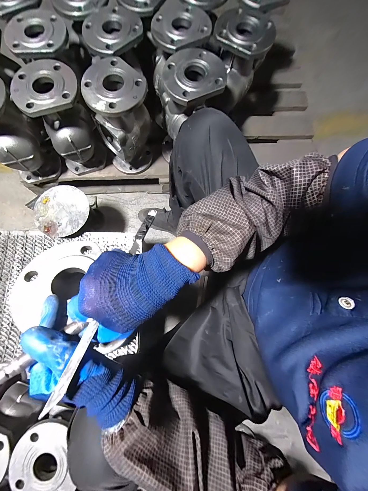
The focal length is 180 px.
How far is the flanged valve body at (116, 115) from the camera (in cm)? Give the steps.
Endpoints: (96, 57), (147, 168)
Real size ≈ 38.7 cm
Size in the image = √((147 - 96)² + (168 - 57)²) = 122 px
Distance from the camera = focal length × real size / size in the image = 180 × 38.7 / 122 = 57.1 cm
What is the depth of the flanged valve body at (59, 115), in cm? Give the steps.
Endpoints: (21, 67), (104, 167)
Real size ≈ 40.3 cm
Size in the image = √((104 - 21)² + (167 - 67)²) = 130 px
Distance from the camera = focal length × real size / size in the image = 180 × 40.3 / 130 = 55.8 cm
